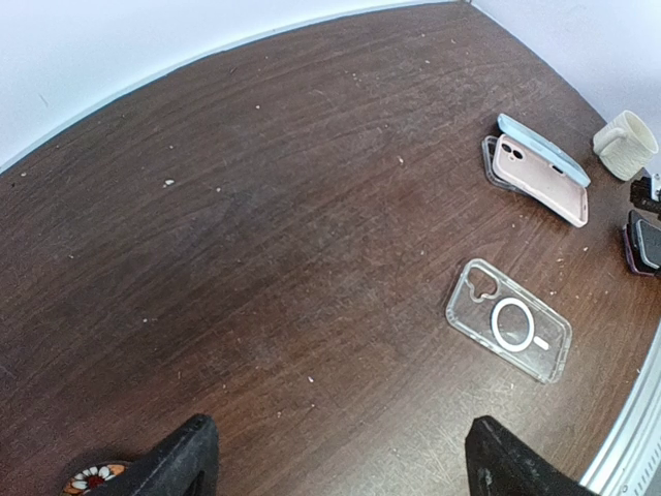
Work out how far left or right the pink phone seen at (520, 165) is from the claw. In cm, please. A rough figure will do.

About 22 cm right.

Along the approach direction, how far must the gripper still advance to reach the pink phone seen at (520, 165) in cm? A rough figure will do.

34 cm in the pointing direction.

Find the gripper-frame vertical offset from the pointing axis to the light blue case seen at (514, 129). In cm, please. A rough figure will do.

Shift 8 cm up.

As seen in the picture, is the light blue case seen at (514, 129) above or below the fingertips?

In the picture, the light blue case seen at (514, 129) is above the fingertips.

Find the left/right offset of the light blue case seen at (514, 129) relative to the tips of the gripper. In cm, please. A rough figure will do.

Probably 22 cm right.

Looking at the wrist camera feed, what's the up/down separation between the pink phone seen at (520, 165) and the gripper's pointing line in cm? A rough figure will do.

Go 3 cm up.

